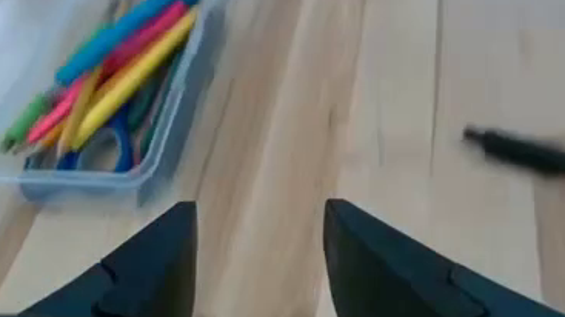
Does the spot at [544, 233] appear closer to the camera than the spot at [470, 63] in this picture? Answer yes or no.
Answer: Yes
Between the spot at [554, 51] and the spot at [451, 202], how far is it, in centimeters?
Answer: 11.1 centimeters
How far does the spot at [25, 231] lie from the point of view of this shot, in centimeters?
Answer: 27.8 centimeters
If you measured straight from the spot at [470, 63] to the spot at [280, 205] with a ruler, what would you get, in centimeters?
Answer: 13.4 centimeters
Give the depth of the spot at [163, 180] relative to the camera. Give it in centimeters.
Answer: 28.0 centimeters
